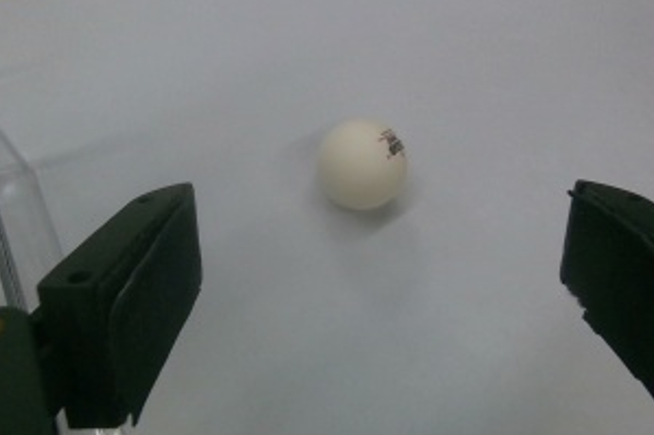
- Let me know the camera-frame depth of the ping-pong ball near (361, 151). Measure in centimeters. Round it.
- 19 centimeters.
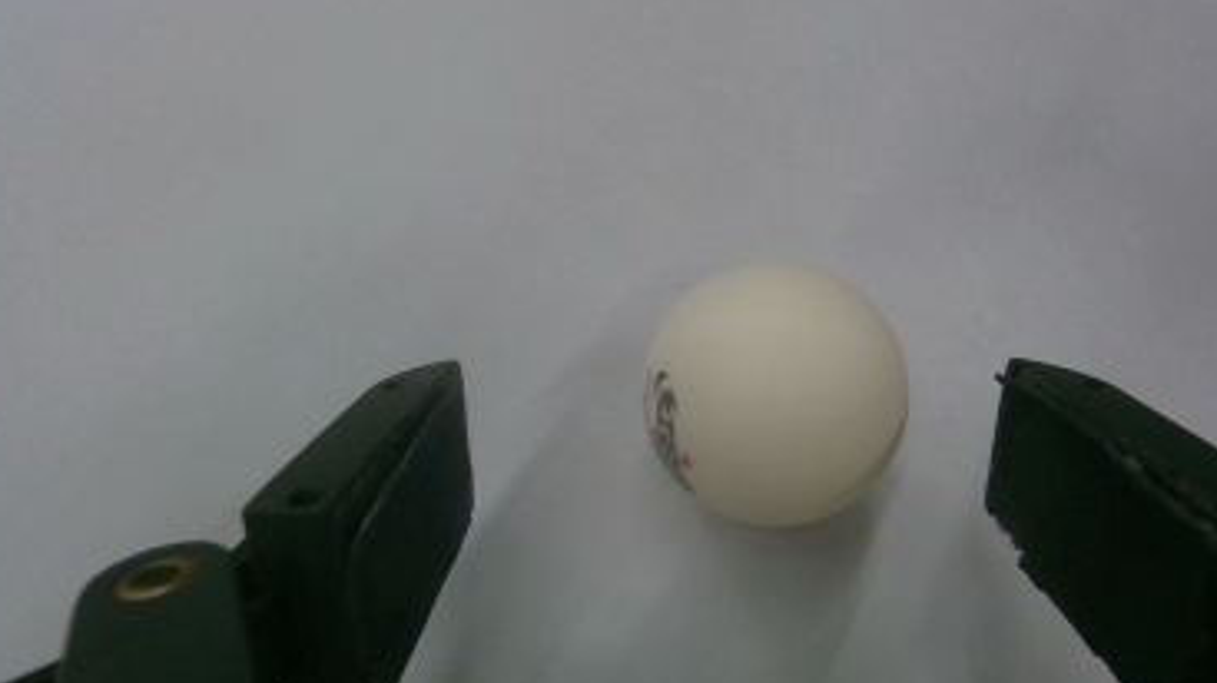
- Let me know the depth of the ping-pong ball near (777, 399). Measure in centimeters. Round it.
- 9 centimeters.
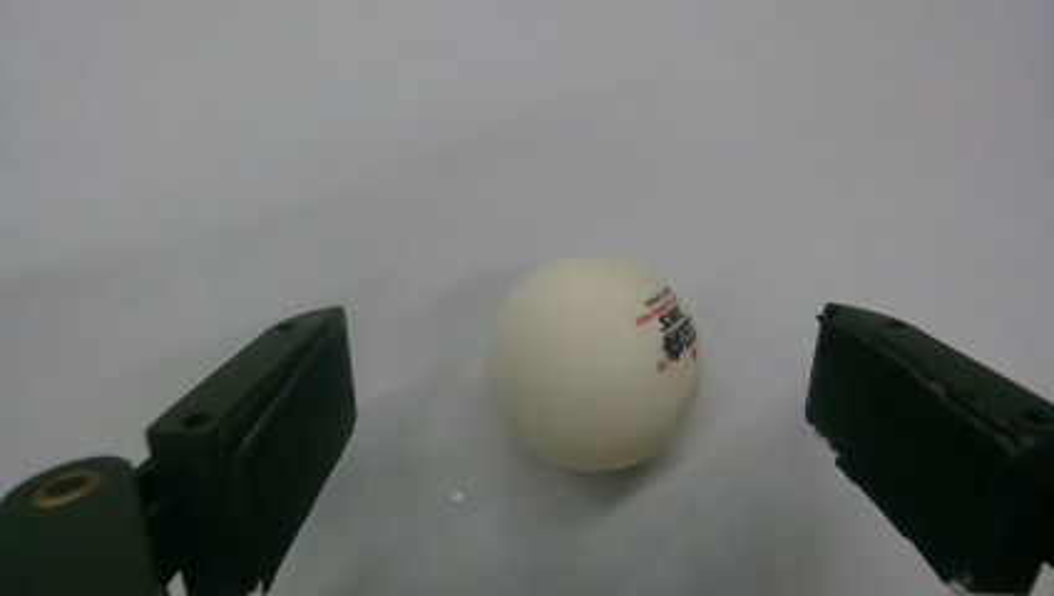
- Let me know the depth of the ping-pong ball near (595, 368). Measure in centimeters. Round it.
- 9 centimeters.
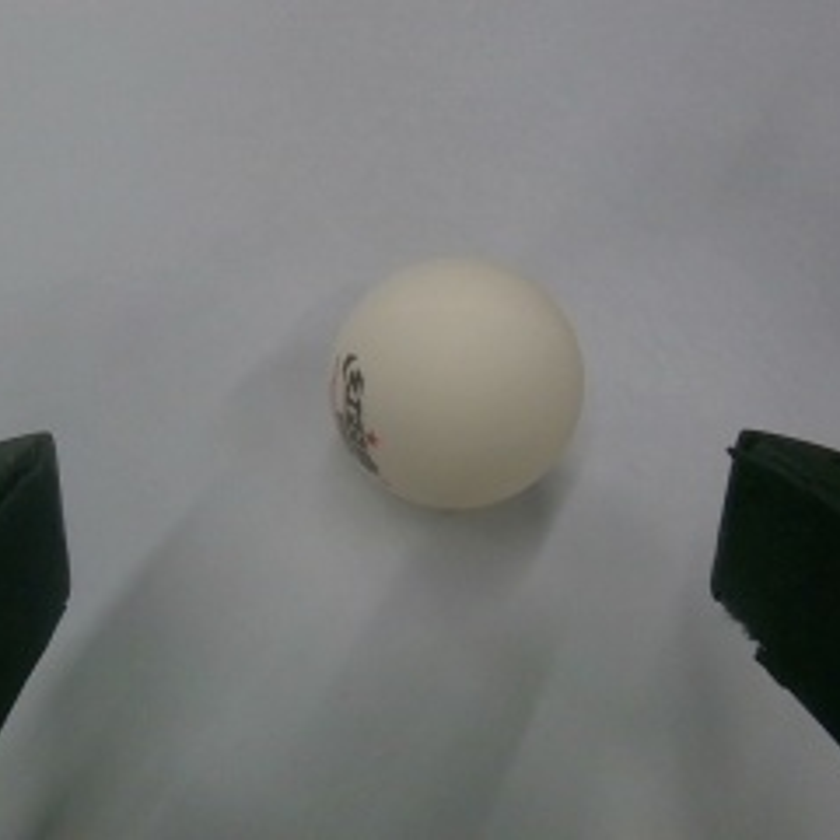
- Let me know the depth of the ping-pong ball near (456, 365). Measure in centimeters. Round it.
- 11 centimeters.
